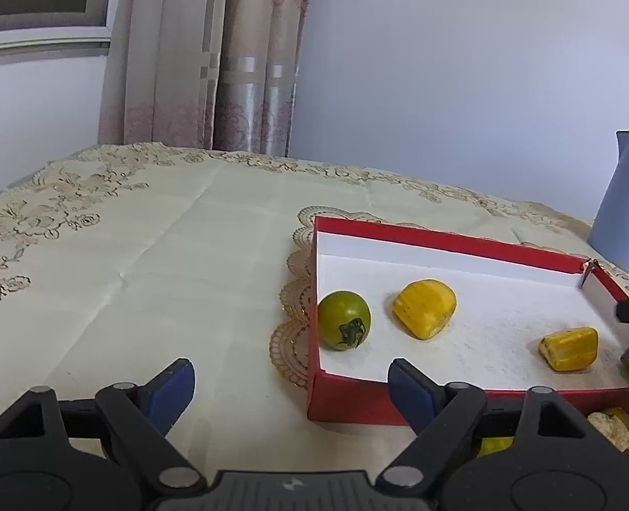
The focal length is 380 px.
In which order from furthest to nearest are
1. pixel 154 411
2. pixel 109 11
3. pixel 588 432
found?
pixel 109 11 > pixel 154 411 > pixel 588 432

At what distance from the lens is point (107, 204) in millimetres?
375

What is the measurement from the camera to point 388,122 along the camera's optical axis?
120.1cm

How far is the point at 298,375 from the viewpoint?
20.7 cm

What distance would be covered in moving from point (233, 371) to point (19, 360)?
130 mm

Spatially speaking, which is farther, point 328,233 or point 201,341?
point 328,233

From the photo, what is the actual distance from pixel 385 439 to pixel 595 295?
0.319 m

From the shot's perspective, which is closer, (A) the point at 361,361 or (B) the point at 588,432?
(B) the point at 588,432

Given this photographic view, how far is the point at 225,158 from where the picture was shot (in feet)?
1.950

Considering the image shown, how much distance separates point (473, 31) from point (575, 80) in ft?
1.152

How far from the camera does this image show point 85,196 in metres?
0.389

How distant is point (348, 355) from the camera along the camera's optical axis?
0.225 meters

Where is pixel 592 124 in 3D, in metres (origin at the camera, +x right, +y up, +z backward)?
(0.868, 0.416, -0.905)

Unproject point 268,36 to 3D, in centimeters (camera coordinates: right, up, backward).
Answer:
(-11.2, 56.8, -87.0)

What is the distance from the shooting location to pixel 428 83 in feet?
3.621

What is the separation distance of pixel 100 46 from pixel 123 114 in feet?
0.660

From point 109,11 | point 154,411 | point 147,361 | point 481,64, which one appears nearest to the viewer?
point 154,411

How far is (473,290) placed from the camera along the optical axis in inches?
12.47

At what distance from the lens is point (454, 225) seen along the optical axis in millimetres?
468

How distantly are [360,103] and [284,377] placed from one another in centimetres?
117.8

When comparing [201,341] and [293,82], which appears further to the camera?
[293,82]

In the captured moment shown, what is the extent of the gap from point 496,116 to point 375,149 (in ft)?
1.396

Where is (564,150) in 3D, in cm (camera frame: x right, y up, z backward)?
(79.2, 33.8, -98.5)
